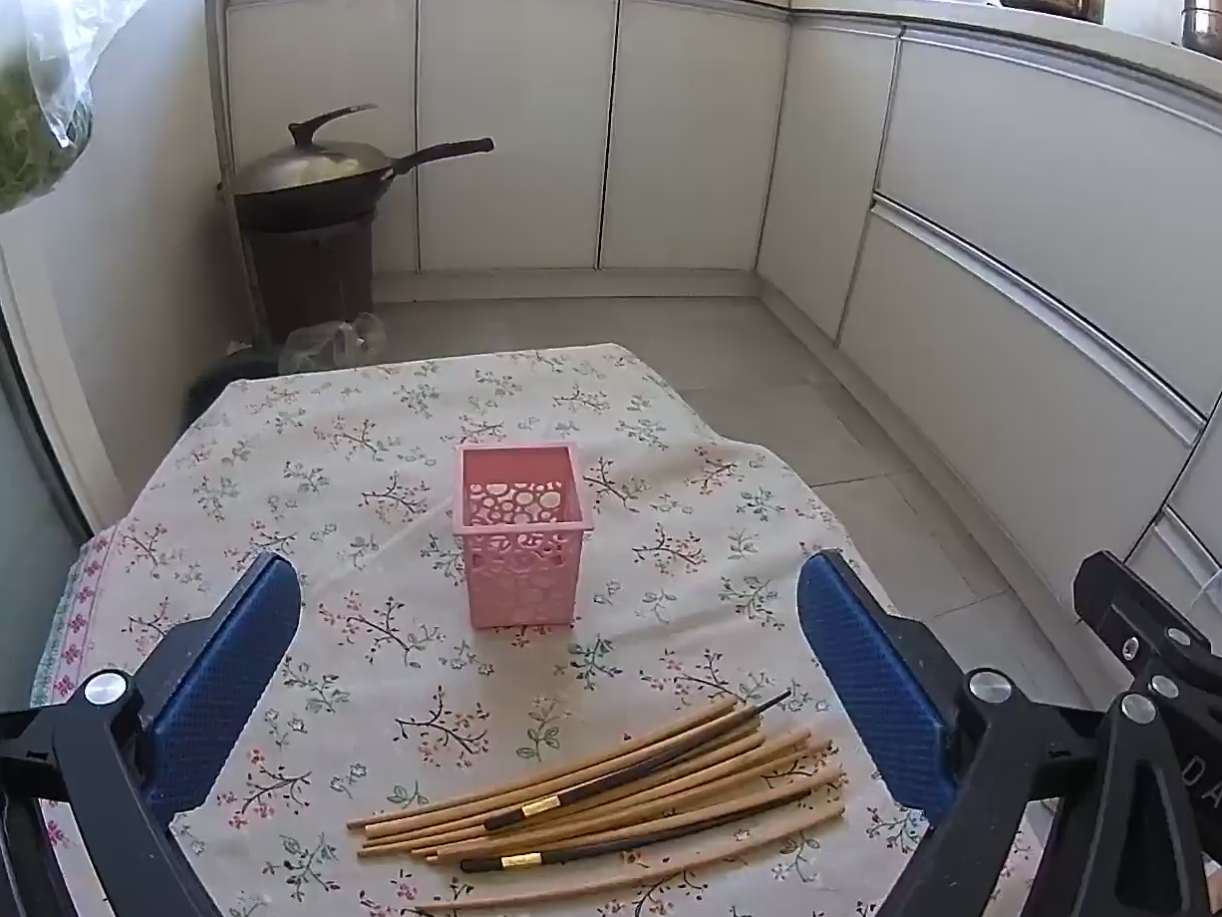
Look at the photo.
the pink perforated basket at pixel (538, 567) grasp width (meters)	0.073
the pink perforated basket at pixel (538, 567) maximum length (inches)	4.7
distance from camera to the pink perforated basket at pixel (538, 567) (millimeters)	357
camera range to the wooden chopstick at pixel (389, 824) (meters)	0.260
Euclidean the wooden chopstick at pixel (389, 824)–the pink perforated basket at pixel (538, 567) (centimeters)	17.8
